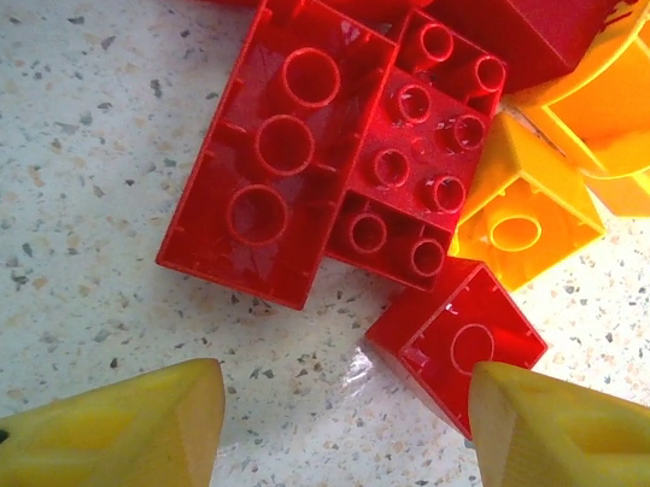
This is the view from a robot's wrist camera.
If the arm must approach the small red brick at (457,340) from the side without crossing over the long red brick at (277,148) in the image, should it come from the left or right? Right.
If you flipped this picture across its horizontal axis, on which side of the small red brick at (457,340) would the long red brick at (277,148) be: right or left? Left.
